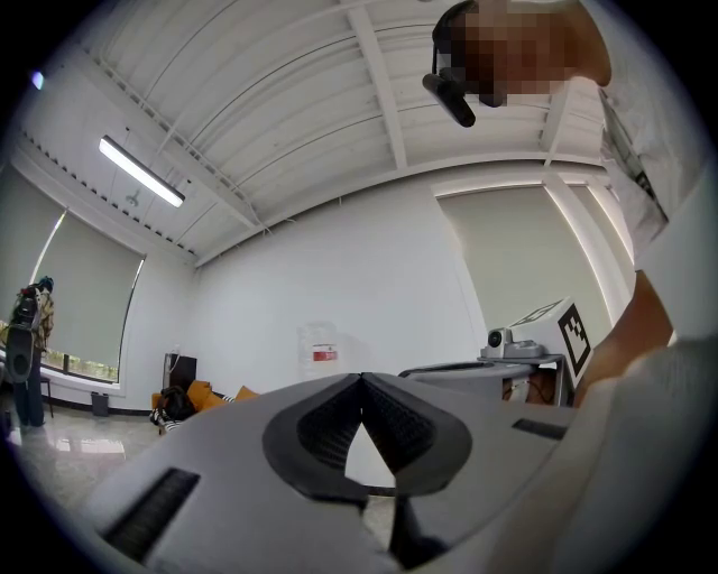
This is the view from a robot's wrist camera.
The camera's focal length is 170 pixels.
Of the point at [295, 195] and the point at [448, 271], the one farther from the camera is the point at [295, 195].
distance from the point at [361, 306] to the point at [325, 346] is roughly 0.43 metres
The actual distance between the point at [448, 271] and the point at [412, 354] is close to 0.67 metres.
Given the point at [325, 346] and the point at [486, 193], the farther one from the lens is the point at [486, 193].
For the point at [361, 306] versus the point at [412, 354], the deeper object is the point at [361, 306].
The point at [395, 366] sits 1.08 metres from the camera.
